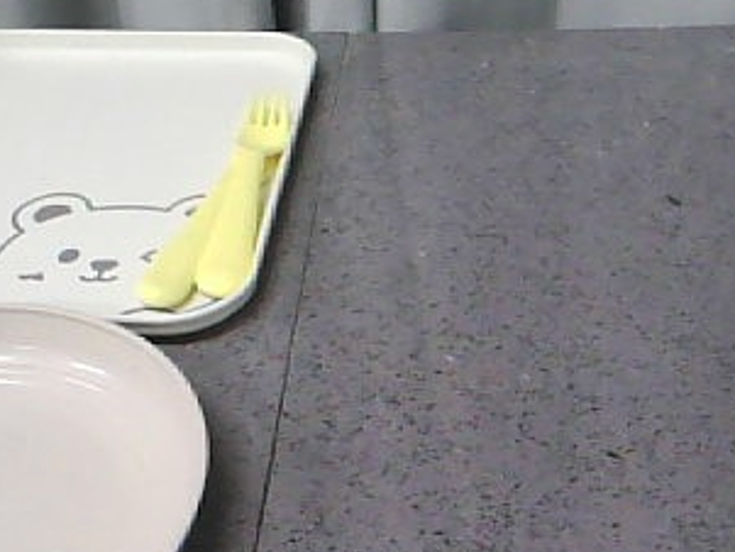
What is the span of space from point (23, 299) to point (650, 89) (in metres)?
0.344

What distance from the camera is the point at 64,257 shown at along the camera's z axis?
542mm

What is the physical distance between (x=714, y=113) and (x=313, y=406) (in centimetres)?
29.6

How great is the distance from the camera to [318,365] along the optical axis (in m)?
0.476

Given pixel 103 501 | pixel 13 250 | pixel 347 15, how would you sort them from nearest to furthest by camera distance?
1. pixel 103 501
2. pixel 13 250
3. pixel 347 15

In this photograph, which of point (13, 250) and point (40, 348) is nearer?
point (40, 348)

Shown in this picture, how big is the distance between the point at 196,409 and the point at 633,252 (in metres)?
0.215

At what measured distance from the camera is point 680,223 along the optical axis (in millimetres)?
543

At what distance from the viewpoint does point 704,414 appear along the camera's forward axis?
0.439 m

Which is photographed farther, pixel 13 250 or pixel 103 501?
pixel 13 250

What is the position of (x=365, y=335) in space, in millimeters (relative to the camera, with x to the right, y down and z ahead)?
(-1, 24, 490)

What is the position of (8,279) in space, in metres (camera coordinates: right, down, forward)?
(-0.154, 0.002, 0.531)

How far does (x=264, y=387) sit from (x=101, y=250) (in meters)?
0.123

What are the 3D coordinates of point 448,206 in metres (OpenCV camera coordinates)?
(0.038, -0.033, 0.564)

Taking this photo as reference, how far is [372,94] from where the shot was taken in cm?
66.2

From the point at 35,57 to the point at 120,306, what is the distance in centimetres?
25.5

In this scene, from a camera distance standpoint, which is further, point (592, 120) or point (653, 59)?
point (653, 59)

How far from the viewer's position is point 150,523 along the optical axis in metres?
0.401

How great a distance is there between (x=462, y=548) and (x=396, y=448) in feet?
0.177

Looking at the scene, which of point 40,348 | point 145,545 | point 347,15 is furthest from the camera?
point 347,15

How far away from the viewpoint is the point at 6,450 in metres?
0.444

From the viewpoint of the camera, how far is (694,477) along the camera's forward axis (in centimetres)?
41.3

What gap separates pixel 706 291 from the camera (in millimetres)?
501
